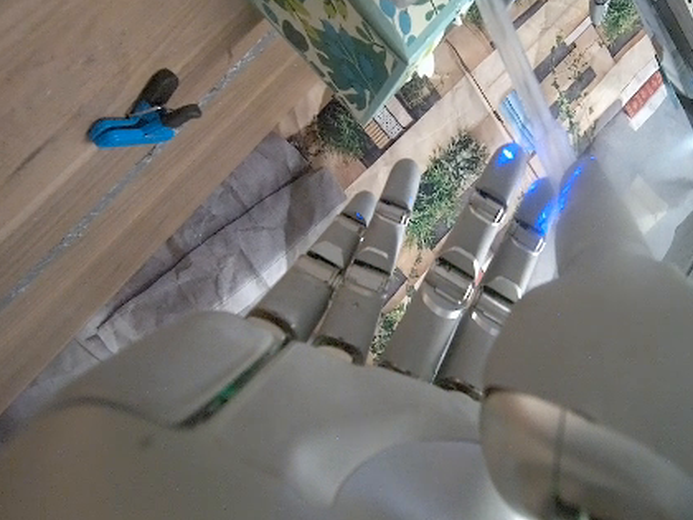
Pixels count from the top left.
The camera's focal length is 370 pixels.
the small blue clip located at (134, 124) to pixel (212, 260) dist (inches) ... 14.1
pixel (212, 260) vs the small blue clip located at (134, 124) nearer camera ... small blue clip located at (134, 124)
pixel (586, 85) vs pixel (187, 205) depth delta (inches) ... 5.9
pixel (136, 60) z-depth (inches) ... 11.5
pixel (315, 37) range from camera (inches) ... 11.6
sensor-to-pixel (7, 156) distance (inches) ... 10.6
